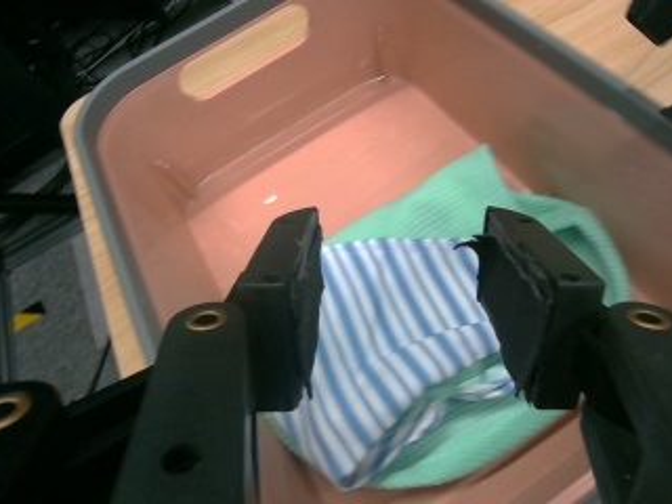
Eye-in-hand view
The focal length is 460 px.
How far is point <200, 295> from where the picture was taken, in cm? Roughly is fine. Approximately 24 cm
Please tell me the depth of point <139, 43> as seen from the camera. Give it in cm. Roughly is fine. Approximately 165 cm
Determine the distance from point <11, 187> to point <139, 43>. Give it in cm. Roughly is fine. Approximately 66 cm
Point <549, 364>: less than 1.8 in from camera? No
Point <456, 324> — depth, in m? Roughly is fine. Approximately 0.20 m
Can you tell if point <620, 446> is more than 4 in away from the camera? No
